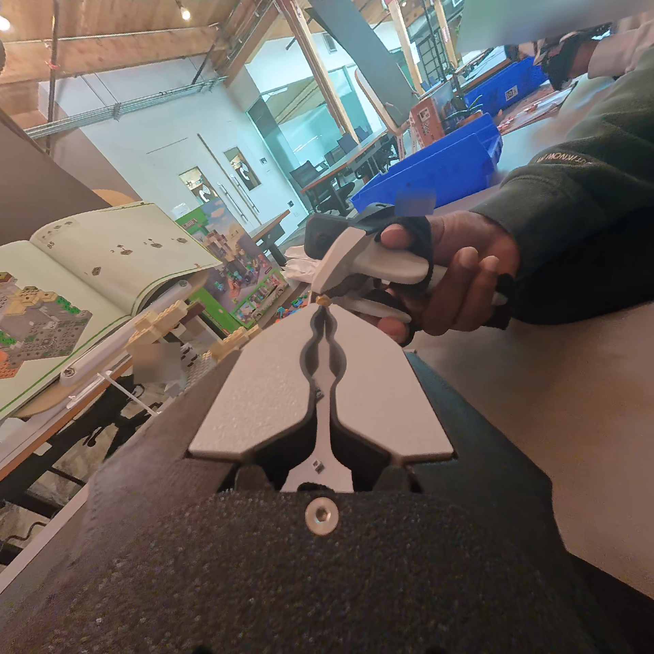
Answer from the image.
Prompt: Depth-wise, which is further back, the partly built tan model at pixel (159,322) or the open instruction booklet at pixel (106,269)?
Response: The open instruction booklet.

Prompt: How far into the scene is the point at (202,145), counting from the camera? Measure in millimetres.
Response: Approximately 4934 millimetres.

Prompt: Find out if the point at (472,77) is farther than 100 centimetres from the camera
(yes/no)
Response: Yes.

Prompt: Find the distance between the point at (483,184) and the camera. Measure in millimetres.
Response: Approximately 520 millimetres.

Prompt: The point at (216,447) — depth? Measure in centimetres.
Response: Approximately 6.4 centimetres.

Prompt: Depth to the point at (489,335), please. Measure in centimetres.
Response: Approximately 25.8 centimetres.

